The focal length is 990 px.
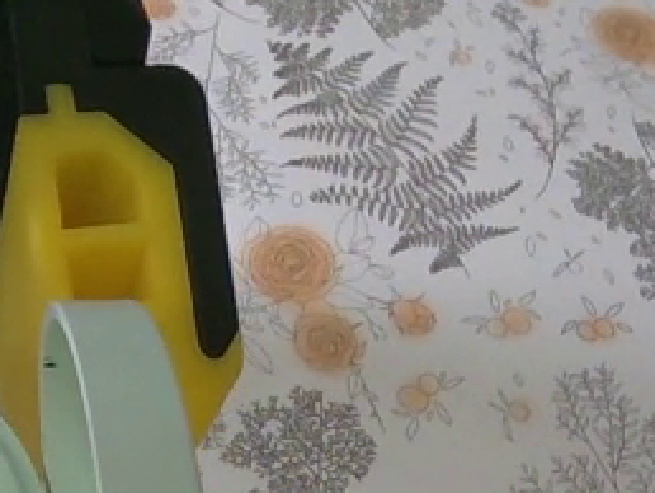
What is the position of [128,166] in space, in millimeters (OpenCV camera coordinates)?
(-26, -10, 126)

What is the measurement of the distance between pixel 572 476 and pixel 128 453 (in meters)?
0.356

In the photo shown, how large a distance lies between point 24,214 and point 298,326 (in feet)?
1.007

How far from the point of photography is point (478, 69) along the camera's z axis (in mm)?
528

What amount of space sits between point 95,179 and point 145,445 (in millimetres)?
59

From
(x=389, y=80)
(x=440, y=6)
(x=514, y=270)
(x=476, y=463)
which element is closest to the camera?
(x=476, y=463)

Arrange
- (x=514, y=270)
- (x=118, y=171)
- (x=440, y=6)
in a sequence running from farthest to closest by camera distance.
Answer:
(x=440, y=6) > (x=514, y=270) > (x=118, y=171)

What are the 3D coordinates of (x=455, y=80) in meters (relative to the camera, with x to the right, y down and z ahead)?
(0.063, -0.084, 0.522)

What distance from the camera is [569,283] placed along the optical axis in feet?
1.504

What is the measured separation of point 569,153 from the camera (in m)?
0.503

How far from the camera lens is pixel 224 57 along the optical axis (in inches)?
20.16

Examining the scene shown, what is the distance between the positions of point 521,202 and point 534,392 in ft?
0.325

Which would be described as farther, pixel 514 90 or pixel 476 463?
pixel 514 90

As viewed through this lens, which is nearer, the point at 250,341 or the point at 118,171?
the point at 118,171

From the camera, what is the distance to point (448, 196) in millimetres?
478

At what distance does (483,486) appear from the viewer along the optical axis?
15.60 inches

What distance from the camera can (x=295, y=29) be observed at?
1.736 feet

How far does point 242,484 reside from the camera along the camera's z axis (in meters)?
0.382

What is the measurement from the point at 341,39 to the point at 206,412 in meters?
0.425

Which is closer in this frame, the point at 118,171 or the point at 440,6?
the point at 118,171

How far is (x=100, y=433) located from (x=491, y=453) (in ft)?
1.137

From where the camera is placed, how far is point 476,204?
477 millimetres

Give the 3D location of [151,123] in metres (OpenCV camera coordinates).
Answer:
(-0.023, -0.016, 0.129)
